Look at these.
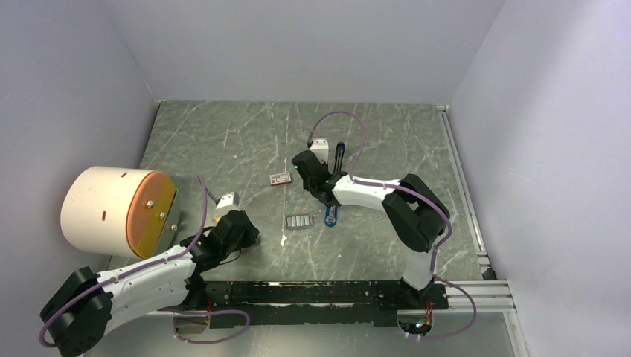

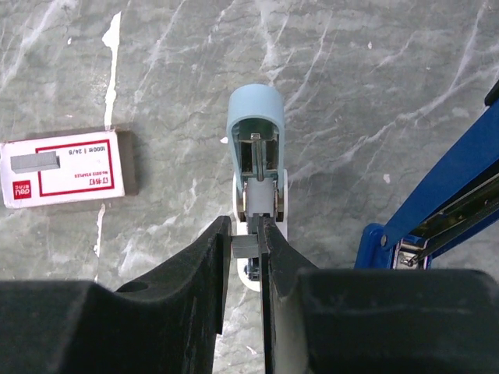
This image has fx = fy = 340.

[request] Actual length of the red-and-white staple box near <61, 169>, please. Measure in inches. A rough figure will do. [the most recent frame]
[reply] 3 inches
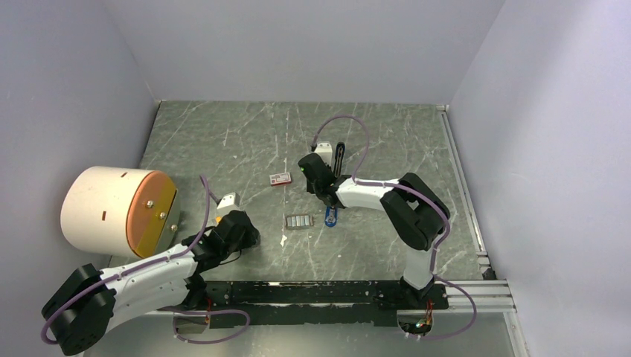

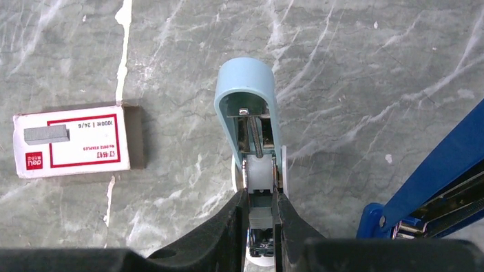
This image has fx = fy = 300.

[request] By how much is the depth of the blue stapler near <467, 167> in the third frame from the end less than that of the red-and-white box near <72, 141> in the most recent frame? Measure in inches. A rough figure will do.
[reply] 2 inches
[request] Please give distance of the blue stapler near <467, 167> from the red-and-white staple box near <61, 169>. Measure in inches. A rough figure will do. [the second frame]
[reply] 7 inches
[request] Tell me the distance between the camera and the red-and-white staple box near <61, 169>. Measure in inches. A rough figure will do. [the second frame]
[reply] 7 inches
